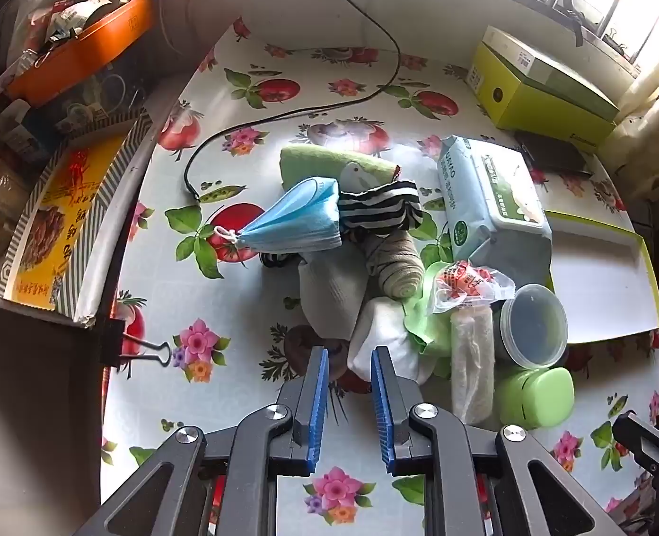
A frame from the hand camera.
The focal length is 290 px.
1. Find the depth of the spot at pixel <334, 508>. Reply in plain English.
The distance between the lens and the spot at pixel <334, 508> is 18.2 cm.
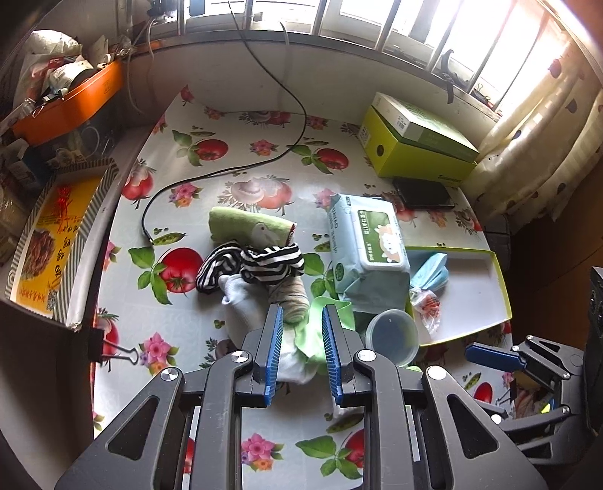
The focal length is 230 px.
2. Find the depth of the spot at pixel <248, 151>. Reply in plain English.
The distance between the lens and the spot at pixel <248, 151> is 41.5 cm.
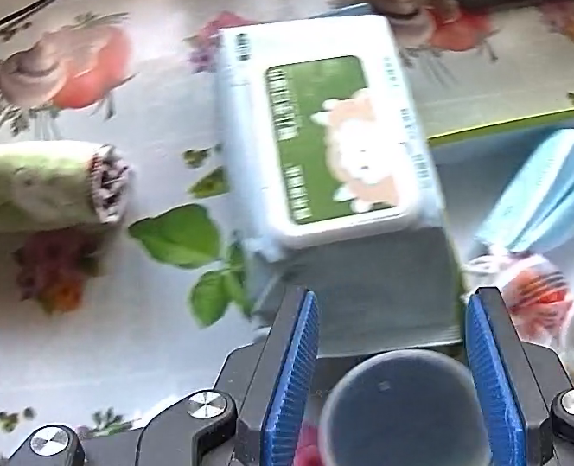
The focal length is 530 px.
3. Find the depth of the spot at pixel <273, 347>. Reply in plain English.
The distance between the lens and the spot at pixel <273, 347> is 10.3 cm.
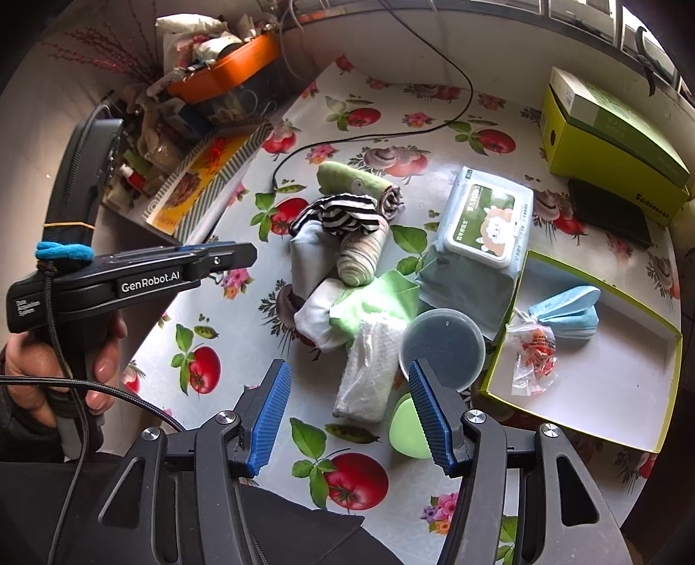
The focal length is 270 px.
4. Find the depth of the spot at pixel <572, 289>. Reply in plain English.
The distance between the lens and the spot at pixel <572, 289> is 20.4 cm.
